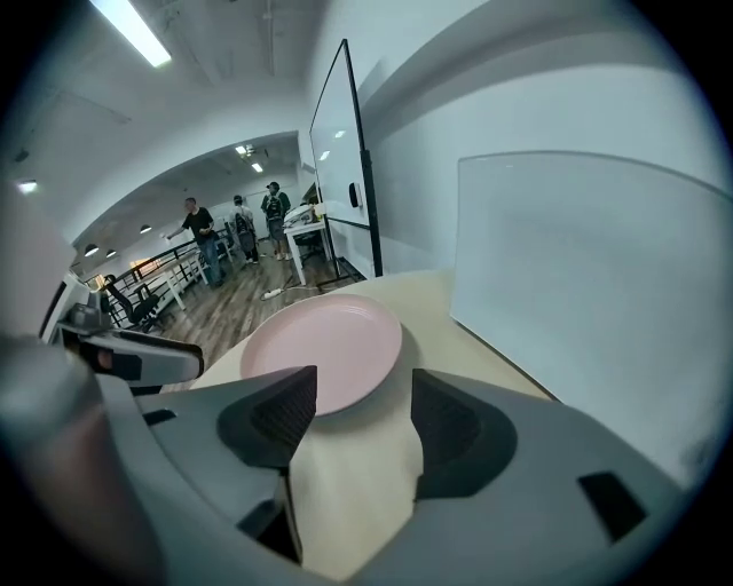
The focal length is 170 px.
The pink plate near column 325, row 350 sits 27.5 cm from the camera.
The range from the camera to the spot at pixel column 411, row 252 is 103.1 cm.
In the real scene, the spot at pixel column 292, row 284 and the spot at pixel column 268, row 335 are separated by 218.0 cm, point to point.
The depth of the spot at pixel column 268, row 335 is 29.4 cm.
